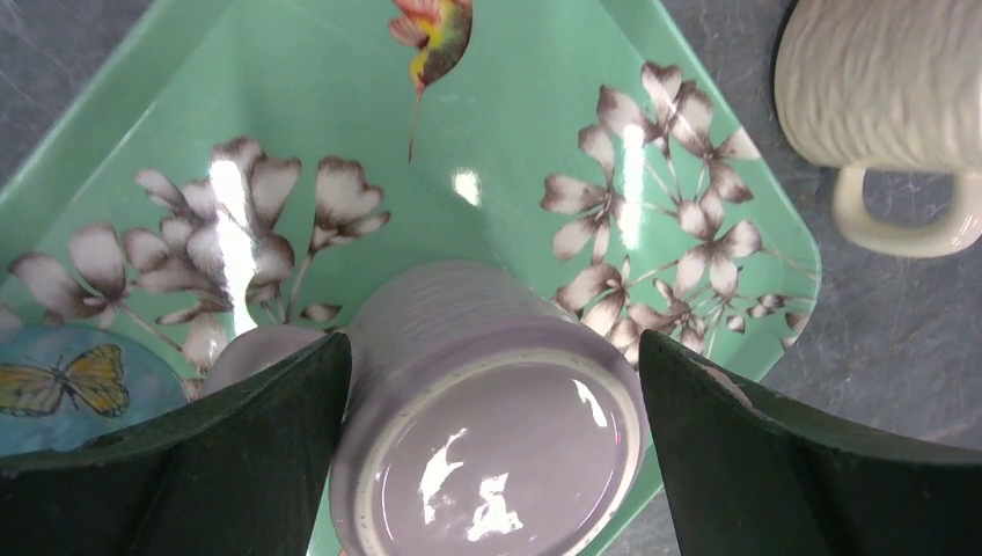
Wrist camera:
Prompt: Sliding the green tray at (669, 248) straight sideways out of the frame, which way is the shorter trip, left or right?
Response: Right

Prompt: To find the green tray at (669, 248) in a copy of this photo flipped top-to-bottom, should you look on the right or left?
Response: Right

